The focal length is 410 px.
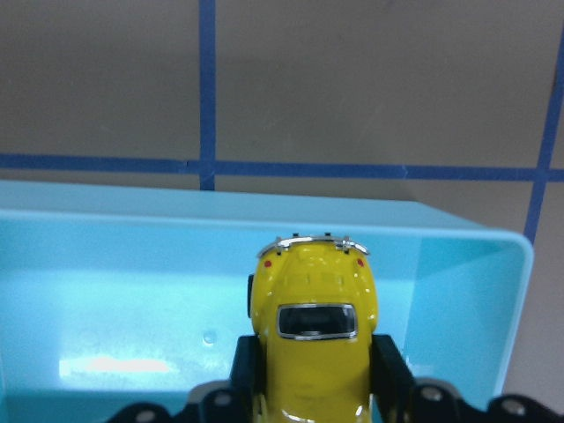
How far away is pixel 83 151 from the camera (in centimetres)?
26.4

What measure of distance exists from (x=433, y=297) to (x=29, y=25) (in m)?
0.31

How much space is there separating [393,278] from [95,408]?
24.2 cm

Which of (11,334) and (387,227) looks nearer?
(387,227)

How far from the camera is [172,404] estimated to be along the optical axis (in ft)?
1.01

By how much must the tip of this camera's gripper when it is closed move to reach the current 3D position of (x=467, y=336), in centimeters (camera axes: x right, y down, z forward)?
(9.6, 1.6, 8.2)

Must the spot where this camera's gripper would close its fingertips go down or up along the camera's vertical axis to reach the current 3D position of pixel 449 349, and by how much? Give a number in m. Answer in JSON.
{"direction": "down", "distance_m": 0.029}

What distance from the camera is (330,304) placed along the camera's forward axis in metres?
0.14

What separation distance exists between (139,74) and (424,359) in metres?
0.27

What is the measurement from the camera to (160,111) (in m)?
0.26

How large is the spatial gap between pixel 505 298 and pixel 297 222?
0.12 m

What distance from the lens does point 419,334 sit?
0.29 m

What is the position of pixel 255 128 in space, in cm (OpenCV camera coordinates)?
(-2.1, -5.3, 26.9)

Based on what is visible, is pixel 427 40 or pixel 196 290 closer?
pixel 427 40

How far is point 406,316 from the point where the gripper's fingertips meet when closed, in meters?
0.17

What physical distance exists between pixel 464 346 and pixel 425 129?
0.14m

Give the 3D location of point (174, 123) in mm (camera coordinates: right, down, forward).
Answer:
(-73, -55, 264)

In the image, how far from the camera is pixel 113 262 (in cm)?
27.9

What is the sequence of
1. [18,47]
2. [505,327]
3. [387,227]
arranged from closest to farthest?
[387,227] → [505,327] → [18,47]

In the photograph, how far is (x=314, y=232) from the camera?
0.614 feet

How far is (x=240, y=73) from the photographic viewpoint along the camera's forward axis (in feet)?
0.85

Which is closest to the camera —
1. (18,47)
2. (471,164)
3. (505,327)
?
(505,327)

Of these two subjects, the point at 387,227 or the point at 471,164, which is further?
the point at 471,164

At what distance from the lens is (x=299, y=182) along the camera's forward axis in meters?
0.28

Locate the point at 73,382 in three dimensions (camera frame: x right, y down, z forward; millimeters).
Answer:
(-157, 128, 299)

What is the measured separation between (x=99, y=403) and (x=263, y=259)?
23.6 cm

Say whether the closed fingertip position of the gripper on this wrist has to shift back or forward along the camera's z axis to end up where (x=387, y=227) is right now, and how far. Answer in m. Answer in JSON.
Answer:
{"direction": "forward", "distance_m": 0.026}
